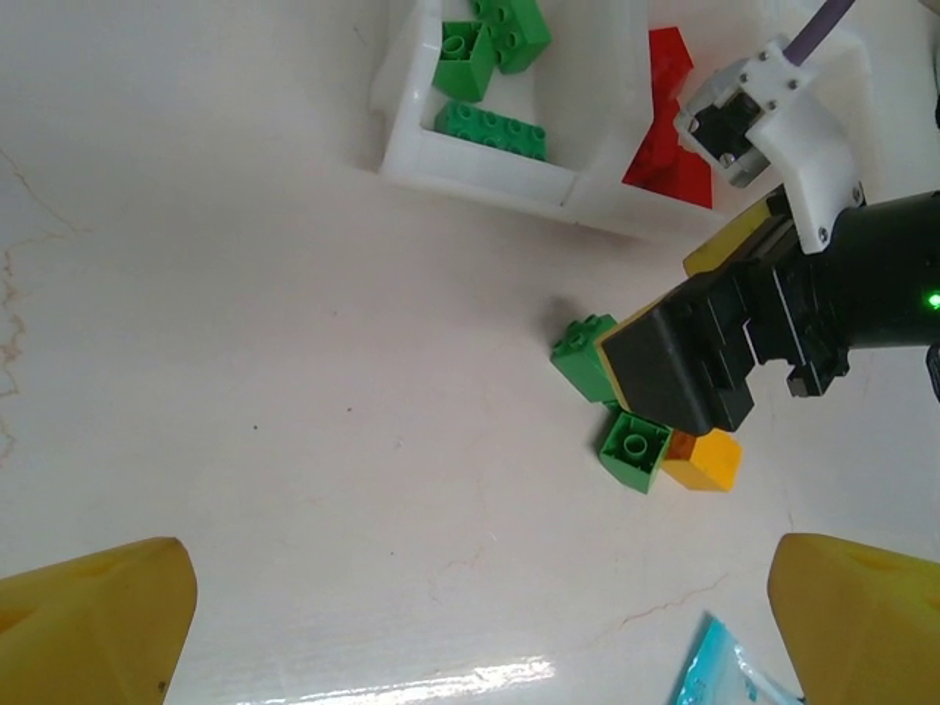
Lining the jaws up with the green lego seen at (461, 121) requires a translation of eight millimetres to the left and forty-nine millimetres up.
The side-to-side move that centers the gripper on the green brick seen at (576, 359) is fifty-six millimetres to the right.
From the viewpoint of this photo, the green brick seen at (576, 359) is three hundred twenty-five millimetres away.
